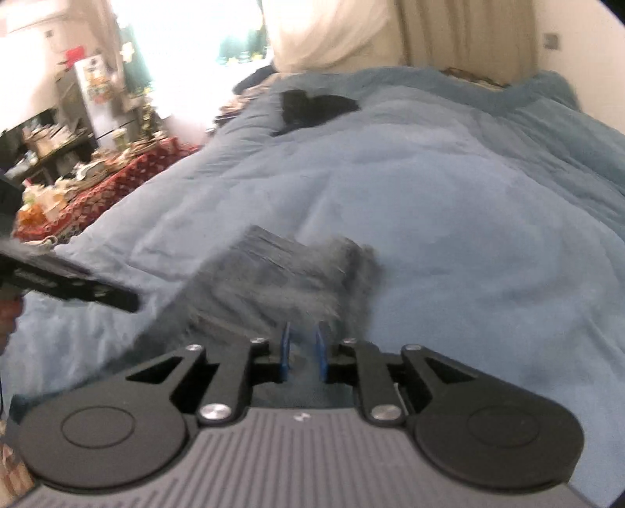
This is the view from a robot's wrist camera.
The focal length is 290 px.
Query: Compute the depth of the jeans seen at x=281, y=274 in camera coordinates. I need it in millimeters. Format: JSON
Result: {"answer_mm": 255}
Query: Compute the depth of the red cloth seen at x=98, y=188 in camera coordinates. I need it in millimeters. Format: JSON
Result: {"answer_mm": 1074}
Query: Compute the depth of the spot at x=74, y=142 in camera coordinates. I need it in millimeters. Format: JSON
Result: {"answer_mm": 1840}
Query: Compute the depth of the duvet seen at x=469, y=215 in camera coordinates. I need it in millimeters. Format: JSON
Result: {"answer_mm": 267}
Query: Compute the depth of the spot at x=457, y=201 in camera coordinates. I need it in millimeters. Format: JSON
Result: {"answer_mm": 292}
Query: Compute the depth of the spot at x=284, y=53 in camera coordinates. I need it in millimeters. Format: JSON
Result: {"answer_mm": 1450}
